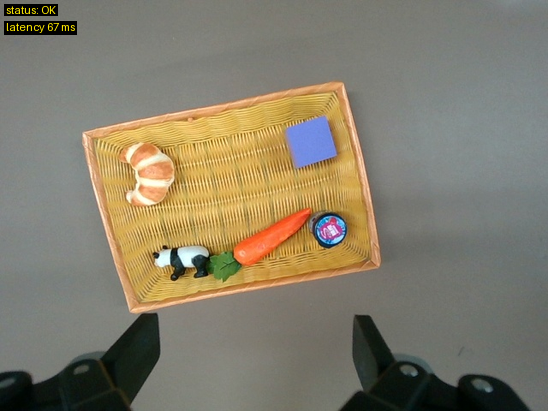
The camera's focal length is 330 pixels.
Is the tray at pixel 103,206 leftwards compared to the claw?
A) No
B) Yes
B) Yes
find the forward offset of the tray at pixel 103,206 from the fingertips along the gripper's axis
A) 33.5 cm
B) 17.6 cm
A) 33.5 cm
